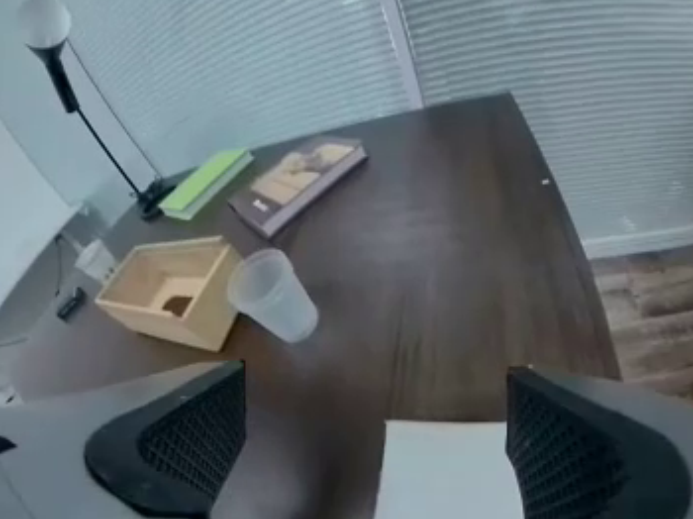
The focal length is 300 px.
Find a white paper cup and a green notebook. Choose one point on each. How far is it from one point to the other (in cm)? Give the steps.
White paper cup: at (280, 290), depth ~ 26.3 cm
Green notebook: at (222, 167), depth ~ 70.9 cm
Gap in the image plane ~ 35.4 cm
Depth gap = 70.9 - 26.3 = 44.6 cm
Distance = sqrt(gap in the image plane**2 + depth gap**2) = sqrt(35.4**2 + 44.6**2) = 56.9 cm
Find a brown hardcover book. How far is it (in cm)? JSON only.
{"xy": [319, 163], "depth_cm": 53.5}
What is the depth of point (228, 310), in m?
0.347
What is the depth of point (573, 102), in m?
0.669
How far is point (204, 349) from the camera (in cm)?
33.9
